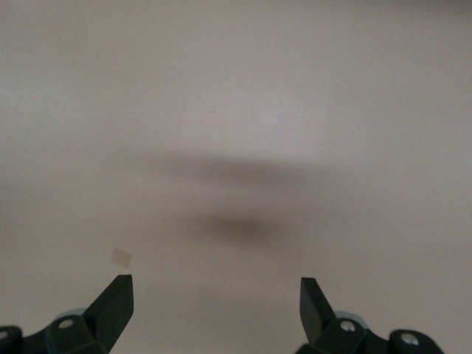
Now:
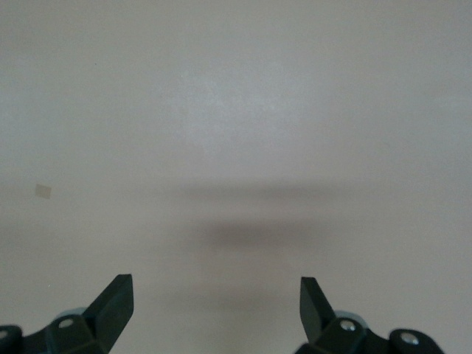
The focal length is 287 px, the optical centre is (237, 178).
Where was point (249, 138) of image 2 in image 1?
[397, 228]
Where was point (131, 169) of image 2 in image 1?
[238, 246]
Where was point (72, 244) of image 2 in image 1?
[148, 324]
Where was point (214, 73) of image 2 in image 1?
[367, 141]
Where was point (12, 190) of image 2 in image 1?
[84, 251]
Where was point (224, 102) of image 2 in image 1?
[372, 180]
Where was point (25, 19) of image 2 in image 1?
[133, 46]
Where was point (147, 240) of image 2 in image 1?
[243, 333]
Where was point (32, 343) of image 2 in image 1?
on the gripper
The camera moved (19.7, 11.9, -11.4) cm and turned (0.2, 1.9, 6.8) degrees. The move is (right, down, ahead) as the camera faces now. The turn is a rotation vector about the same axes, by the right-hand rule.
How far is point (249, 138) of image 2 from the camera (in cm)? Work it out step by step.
Match in image 1: (397, 228)
Lens distortion: small
Without the rotation = (397, 228) rotated by (-0.2, -1.9, -6.8) degrees = (390, 210)
Parallax in x = 390 − 249 = 141 px
Pixels from centre = 390 − 237 = 153 px
Depth = (focal length × move right − pixels from centre × move ahead) ÷ parallax = (287 × 19.7 − 153 × (-11.4)) ÷ 141 = (5653.9 − (-1744.2)) ÷ 141 = 7398.1 ÷ 141 = 52.5 cm
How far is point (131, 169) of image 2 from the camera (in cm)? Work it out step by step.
Match in image 1: (238, 246)
Lens distortion: small
Without the rotation = (238, 246) rotated by (-0.2, -1.9, -6.8) degrees = (237, 247)
Parallax in x = 237 − 131 = 106 px
Pixels from centre = 237 − 237 = 0 px
Depth = (focal length × move right − pixels from centre × move ahead) ÷ parallax = (287 × 19.7 − 0 × (-11.4)) ÷ 106 = (5653.9 − 0) ÷ 106 = 5653.9 ÷ 106 = 53.3 cm
